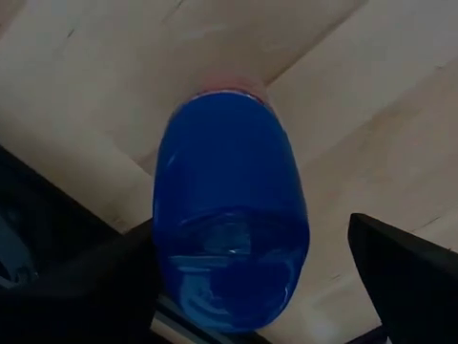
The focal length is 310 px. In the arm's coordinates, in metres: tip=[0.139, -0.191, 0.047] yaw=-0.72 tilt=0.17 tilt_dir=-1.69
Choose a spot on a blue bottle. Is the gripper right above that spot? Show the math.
Blue bottle: at (230, 205)
Going straight down, the gripper lands at: (265, 229)
Gap right in the picture ≈ -0.014 m
Gap up in the picture ≈ 0.030 m
Picture right, in the arm's axes = (cos(yaw), sin(yaw)) = (cos(-0.72), sin(-0.72)) = (0.752, -0.659)
Picture up, in the arm's axes = (-sin(yaw), cos(yaw)) = (0.659, 0.752)
Move = gap right × picture right + gap up × picture up = -0.014 × (0.752, -0.659) + 0.030 × (0.659, 0.752) = (0.009, 0.032) m
Goal = tip + move = (0.139, -0.191) + (0.009, 0.032) = (0.148, -0.159) m
Length of the move = √(0.009² + 0.032²) = 0.033 m
Lined up (within 0.02 m)? 0.033 ≥ 0.02, so no
